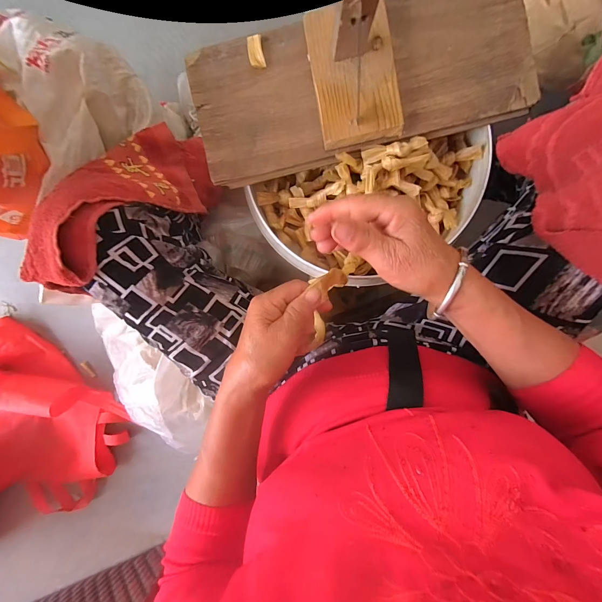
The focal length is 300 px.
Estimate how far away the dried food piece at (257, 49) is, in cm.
35.0
